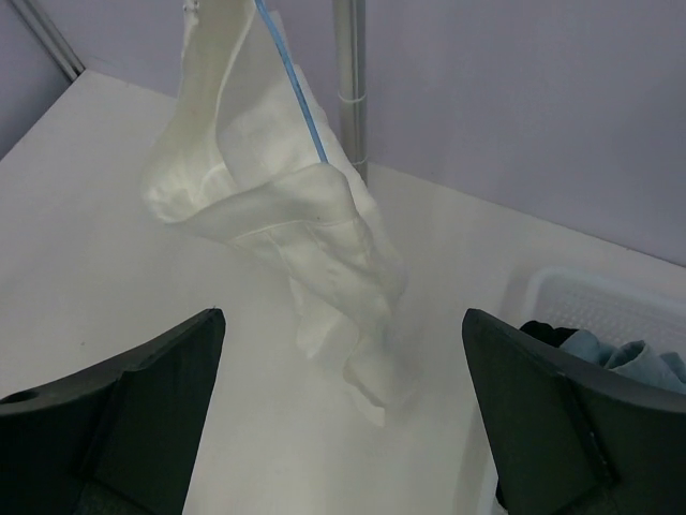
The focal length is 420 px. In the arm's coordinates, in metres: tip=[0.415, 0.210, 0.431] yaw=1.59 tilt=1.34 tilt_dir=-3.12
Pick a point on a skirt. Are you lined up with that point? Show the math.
Skirt: at (541, 327)
Spot straight below the gripper: (348, 428)
Offset right in the image ≈ 0.200 m
Offset up in the image ≈ 0.083 m
Image right, in the arm's axes = (cos(yaw), sin(yaw)) = (cos(1.59), sin(1.59)) = (-0.019, 1.000)
Image up, in the arm's axes = (-sin(yaw), cos(yaw)) = (-1.000, -0.019)
Move = offset right * image right + offset up * image up = 0.200 * (-0.019, 1.000) + 0.083 * (-1.000, -0.019) = (-0.087, 0.198) m
Target = tip + move = (0.415, 0.210) + (-0.087, 0.198) = (0.328, 0.408) m
Length of the move = sqrt((-0.087)^2 + 0.198^2) = 0.216 m
Lined up (within 0.02 m)? 0.216 >= 0.02, so no
